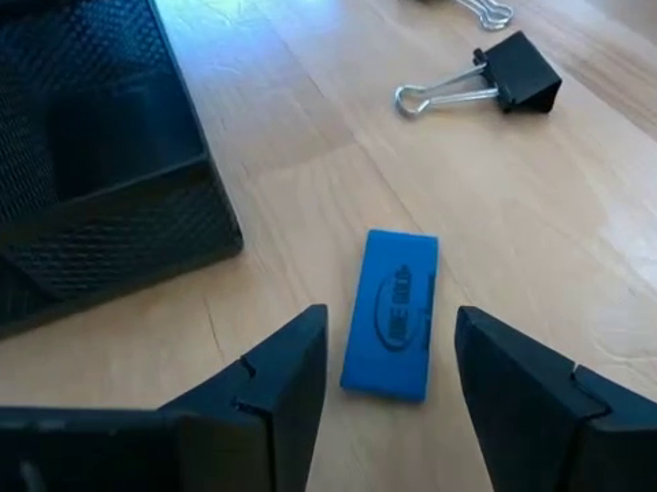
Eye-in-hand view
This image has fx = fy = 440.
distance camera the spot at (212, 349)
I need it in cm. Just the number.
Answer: 11.0
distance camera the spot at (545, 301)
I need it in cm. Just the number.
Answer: 10.9
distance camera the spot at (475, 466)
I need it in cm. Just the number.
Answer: 9.3
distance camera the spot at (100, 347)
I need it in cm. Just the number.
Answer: 11.6
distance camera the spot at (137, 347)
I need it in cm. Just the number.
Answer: 11.5
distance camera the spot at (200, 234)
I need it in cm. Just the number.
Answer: 11.8
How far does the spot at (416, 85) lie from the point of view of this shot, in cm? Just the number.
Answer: 16.8
